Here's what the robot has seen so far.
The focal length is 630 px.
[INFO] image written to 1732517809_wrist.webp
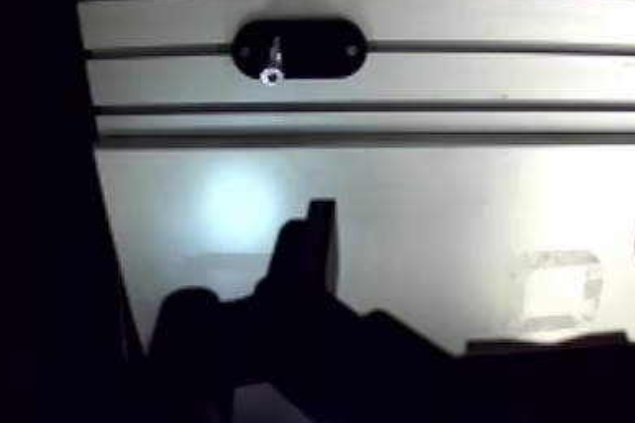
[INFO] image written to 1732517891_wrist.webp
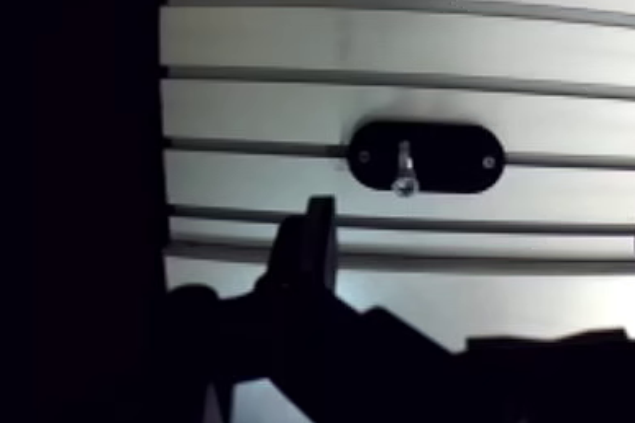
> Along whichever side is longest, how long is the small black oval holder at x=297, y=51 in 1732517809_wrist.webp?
Best guess, 106 mm.
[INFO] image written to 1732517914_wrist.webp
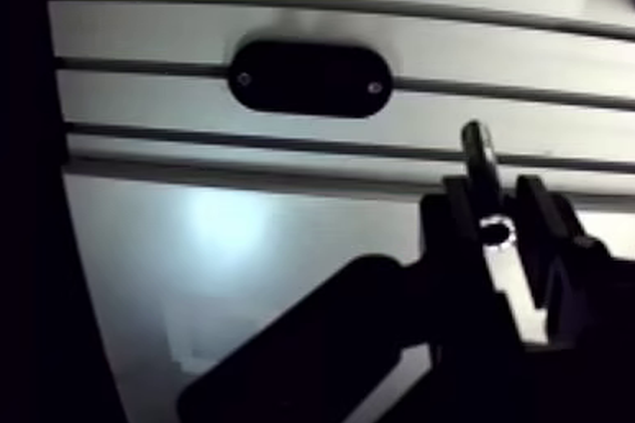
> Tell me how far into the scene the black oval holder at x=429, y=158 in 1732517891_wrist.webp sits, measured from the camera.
I'd estimate 407 mm.
